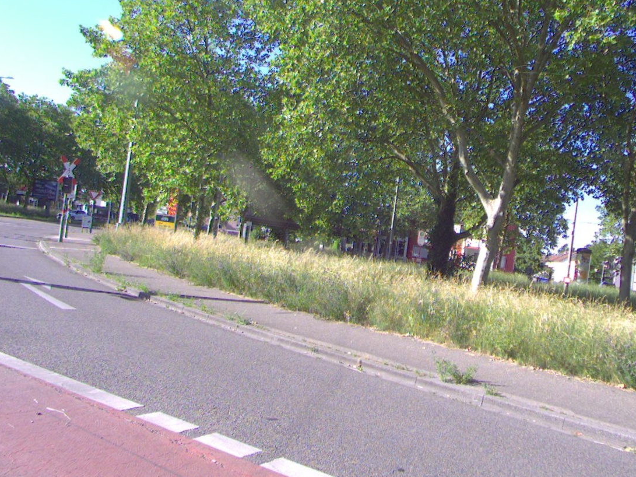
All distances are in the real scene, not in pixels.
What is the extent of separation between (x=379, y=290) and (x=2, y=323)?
6.58 metres

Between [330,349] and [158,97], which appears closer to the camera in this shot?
[330,349]

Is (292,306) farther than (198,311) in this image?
Yes

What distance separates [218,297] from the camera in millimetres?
14054

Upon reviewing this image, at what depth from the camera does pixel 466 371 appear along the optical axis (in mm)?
7986

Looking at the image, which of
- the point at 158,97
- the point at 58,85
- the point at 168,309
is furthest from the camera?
the point at 158,97

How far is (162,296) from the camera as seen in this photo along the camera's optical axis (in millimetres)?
13048

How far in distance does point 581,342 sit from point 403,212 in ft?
156

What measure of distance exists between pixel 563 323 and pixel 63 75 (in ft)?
71.5

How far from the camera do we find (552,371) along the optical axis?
8.40 metres

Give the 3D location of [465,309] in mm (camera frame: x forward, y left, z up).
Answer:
(10671, -2809, -1311)

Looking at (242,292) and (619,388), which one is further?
(242,292)

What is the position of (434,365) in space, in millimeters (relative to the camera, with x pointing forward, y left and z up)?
(8153, -1697, -1779)

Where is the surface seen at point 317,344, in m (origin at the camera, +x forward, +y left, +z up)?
(9.00, 0.00, -1.59)

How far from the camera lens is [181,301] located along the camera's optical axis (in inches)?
486

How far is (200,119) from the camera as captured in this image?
86.2ft

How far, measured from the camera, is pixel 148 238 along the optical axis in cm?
2413

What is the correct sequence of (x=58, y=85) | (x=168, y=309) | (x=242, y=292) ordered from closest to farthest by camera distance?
(x=168, y=309) < (x=242, y=292) < (x=58, y=85)

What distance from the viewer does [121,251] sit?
21406 mm

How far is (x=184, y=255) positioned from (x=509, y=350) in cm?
1197

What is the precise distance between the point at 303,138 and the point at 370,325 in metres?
7.83

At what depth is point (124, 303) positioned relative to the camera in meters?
12.2

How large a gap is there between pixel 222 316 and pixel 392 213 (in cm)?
4720
